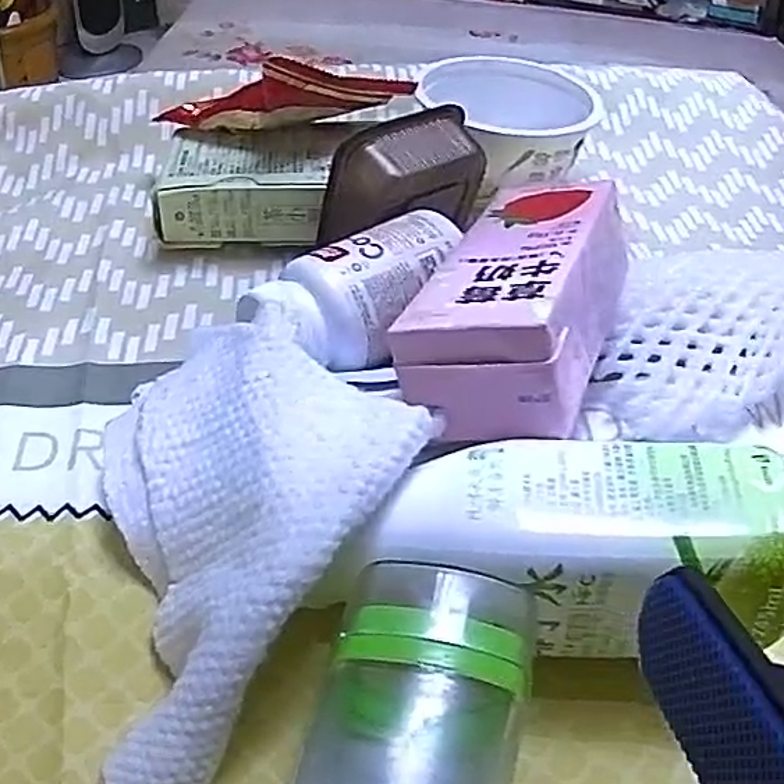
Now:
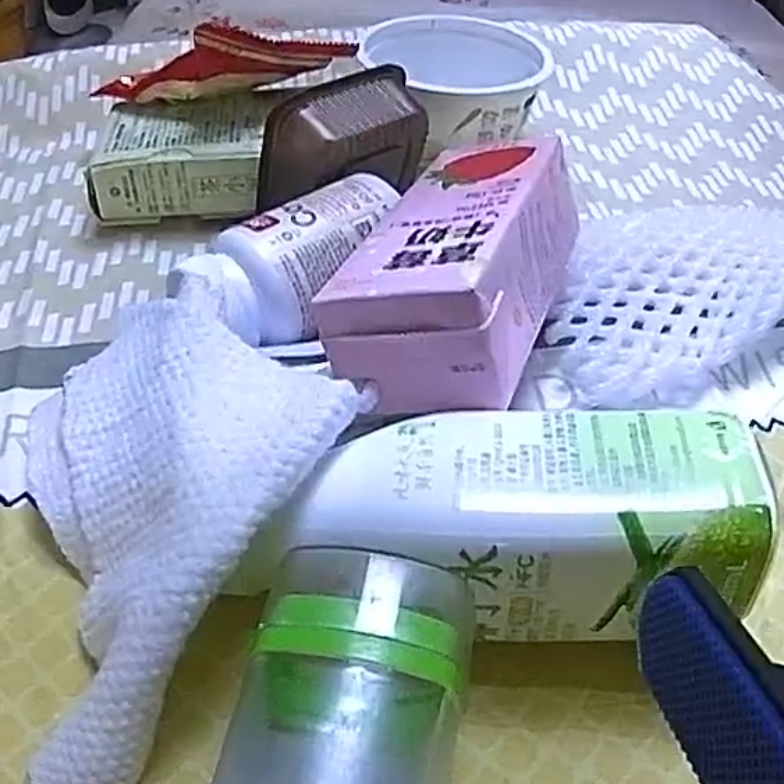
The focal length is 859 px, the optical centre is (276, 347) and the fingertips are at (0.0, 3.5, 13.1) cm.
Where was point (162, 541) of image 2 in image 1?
[247, 553]
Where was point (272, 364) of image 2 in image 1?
[349, 388]
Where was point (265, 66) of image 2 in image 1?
[329, 100]
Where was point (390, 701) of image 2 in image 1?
[460, 708]
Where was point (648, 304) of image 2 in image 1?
[691, 343]
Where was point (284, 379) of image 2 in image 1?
[363, 403]
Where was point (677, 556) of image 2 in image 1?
[724, 576]
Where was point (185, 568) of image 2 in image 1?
[272, 579]
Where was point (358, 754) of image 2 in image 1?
[431, 756]
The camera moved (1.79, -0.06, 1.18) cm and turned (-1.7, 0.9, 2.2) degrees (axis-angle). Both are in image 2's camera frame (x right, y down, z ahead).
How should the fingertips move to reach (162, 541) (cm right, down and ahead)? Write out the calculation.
In image 1: (247, 553)
Lens distortion: small
With the camera's turn undone = (247, 553) rotated by (1.7, -0.9, -2.2) degrees = (241, 528)
Parallax in x = 241 - 162 = 79 px
Pixels from centre = 241 - 276 = -35 px
Depth = (focal length * move right - pixels from centre * move ahead) / parallax = (859 * 1.79 - (-35) * 1.18) / 79 = (1537.61 - (-41.3)) / 79 = 1578.91 / 79 = 20.0 cm
Right of the camera = (x - centre x) * depth / focal length = (162 - 276) * 20.0 / 859 = -2.7 cm
Down from the camera = (y - centre y) * depth / focal length = (541 - 347) * 20.0 / 859 = 4.5 cm
Offset = (right, down, depth) - fingertips = (-2.7, 4.5, 20.0) - (0.0, 3.5, 13.1) = (-2.7, 1.0, 6.9) cm
Between the fingers? no
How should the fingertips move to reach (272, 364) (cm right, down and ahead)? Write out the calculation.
In image 1: (349, 388)
Lens distortion: small
With the camera's turn undone = (349, 388) rotated by (1.7, -0.9, -2.2) degrees = (336, 360)
Parallax in x = 336 - 272 = 64 px
Pixels from centre = 336 - 276 = 60 px
Depth = (focal length * move right - pixels from centre * move ahead) / parallax = (859 * 1.79 - 60 * 1.18) / 64 = (1537.61 - 70.8) / 64 = 1466.81 / 64 = 22.9 cm
Right of the camera = (x - centre x) * depth / focal length = (272 - 276) * 22.9 / 859 = -0.1 cm
Down from the camera = (y - centre y) * depth / focal length = (364 - 347) * 22.9 / 859 = 0.5 cm
Offset = (right, down, depth) - fingertips = (-0.1, 0.5, 22.9) - (0.0, 3.5, 13.1) = (-0.1, -3.0, 9.8) cm
Between the fingers? no
